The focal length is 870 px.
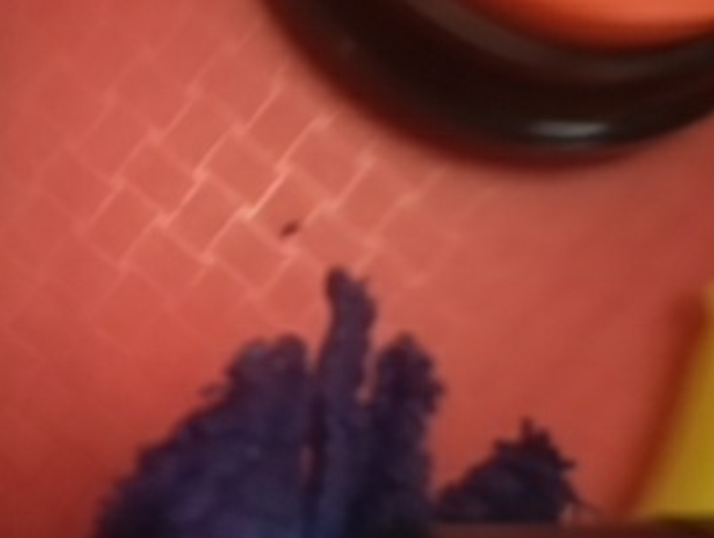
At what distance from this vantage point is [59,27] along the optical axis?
0.118 metres

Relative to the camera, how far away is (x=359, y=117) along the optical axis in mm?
124

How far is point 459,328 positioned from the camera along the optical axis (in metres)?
0.124

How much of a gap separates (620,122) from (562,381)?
36 millimetres

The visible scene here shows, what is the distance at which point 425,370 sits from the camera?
0.121 metres

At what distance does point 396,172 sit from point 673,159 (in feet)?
0.134

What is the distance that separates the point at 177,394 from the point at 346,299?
1.04 inches

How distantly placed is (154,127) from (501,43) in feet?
0.156

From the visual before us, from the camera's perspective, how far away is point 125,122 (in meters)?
0.119

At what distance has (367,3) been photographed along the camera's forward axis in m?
0.108

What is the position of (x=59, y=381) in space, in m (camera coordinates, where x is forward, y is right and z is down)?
(0.114, -0.040, 0.015)

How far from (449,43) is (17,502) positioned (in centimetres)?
8.1

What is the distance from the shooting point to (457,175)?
125 mm

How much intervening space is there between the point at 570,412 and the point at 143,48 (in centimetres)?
7.9

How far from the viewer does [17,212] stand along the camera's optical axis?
0.116m

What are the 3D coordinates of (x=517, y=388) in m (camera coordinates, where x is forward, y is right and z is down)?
(0.125, 0.023, 0.017)

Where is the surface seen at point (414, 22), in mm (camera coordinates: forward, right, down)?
(104, 7, -29)

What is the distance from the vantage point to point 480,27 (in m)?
0.102
